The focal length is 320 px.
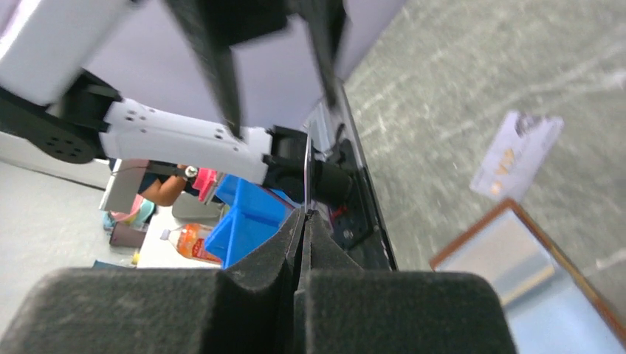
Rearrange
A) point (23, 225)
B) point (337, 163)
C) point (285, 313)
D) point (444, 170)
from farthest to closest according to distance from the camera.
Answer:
point (23, 225), point (337, 163), point (444, 170), point (285, 313)

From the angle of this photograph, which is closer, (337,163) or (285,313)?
(285,313)

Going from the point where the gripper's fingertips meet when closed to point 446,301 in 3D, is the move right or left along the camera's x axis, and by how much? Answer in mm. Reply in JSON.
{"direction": "right", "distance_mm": 18}

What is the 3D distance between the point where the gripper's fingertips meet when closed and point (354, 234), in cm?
31.1

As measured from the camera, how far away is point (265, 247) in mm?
96

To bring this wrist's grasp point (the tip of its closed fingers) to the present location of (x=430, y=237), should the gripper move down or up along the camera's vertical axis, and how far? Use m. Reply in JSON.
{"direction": "down", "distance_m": 0.049}

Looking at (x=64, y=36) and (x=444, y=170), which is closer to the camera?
(x=64, y=36)

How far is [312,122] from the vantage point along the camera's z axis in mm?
730

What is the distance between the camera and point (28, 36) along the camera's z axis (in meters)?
0.272

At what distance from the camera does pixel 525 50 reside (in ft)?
1.059

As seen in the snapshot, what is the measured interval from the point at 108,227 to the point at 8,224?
642 millimetres

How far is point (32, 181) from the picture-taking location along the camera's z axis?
266.2 cm

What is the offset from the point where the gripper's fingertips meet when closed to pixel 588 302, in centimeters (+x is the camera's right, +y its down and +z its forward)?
(19.0, 6.8, 6.7)

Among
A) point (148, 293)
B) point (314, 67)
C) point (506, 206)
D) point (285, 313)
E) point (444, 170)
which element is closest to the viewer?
point (148, 293)

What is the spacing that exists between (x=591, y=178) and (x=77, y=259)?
321.6 centimetres

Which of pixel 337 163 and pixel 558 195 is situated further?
pixel 337 163

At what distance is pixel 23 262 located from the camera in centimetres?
235.7

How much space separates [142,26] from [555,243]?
678mm

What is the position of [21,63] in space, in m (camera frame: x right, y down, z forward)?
(-0.272, -0.103, 0.290)

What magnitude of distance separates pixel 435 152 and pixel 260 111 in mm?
468

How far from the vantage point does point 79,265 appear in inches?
99.63

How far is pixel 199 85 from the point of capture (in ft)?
2.187

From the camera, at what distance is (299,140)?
444 millimetres

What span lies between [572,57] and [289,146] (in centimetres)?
31.2

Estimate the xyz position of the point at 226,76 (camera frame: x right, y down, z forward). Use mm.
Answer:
(-43, -46, 149)

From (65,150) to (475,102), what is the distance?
46.7cm

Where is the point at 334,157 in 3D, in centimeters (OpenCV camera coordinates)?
(2.8, -3.2, 57.0)
